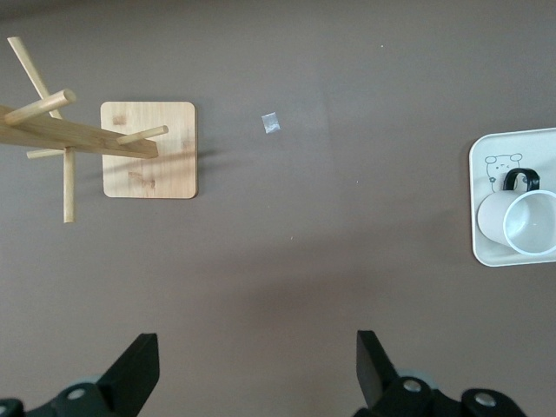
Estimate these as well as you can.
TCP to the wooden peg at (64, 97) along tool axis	8 cm
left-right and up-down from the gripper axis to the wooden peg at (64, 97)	14 cm left; 14 cm up
